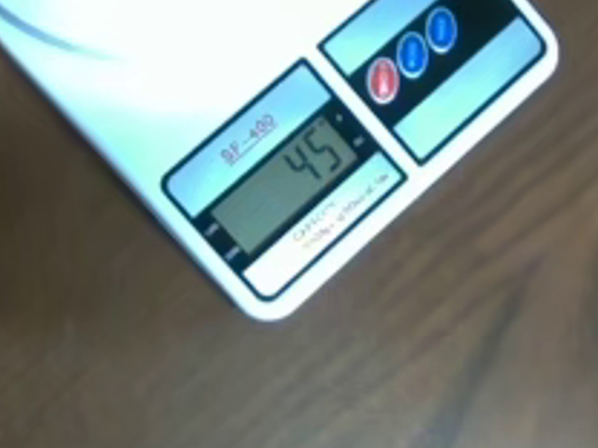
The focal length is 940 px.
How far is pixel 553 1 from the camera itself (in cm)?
36.9

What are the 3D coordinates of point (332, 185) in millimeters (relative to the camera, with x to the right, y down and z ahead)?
(11, -13, 324)

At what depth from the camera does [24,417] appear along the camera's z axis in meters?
0.312

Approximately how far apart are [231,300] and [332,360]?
0.142 ft

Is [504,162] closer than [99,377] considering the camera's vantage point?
No

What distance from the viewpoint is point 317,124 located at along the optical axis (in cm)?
32.6

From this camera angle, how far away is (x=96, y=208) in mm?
331

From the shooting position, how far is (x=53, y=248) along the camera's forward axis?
326 mm

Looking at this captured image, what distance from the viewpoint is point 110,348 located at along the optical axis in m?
0.320

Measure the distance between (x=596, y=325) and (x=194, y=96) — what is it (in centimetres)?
16.6

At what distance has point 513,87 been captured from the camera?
342 mm

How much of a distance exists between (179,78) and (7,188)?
0.239ft

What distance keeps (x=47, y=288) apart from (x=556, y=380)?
0.184m

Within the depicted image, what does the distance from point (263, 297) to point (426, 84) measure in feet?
0.315

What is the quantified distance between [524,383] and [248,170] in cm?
12.4

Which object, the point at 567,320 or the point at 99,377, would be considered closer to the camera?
the point at 99,377

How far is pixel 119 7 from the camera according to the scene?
1.016 feet

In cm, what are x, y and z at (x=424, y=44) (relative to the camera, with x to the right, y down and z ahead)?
(4.4, -6.3, 33.8)

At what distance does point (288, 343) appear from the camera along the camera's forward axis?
0.327m

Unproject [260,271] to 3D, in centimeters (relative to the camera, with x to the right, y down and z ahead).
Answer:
(-1.3, 1.6, 31.5)
